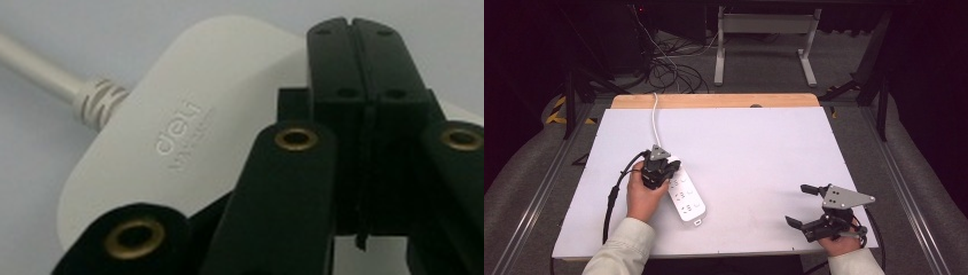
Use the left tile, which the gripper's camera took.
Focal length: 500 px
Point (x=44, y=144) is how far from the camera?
Estimated at 14.8cm.

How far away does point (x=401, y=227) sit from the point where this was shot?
8.8cm from the camera.

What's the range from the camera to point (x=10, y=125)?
Point (x=10, y=125) sits about 15.2cm away.

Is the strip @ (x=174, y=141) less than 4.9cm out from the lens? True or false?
False.

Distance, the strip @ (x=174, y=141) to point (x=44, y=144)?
That's roughly 5.5cm.

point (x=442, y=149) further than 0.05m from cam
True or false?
True.

